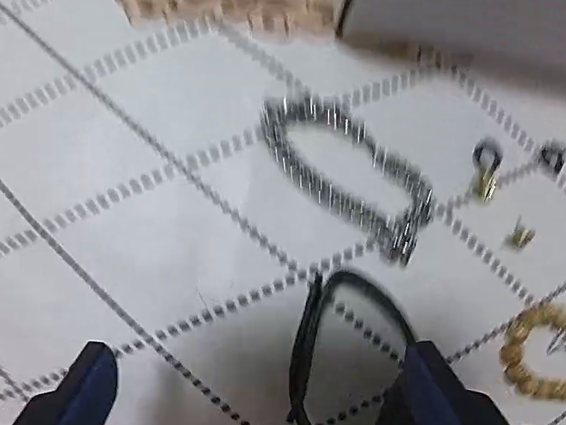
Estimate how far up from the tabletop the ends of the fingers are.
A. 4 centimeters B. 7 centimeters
A

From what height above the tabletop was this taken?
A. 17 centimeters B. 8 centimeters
A

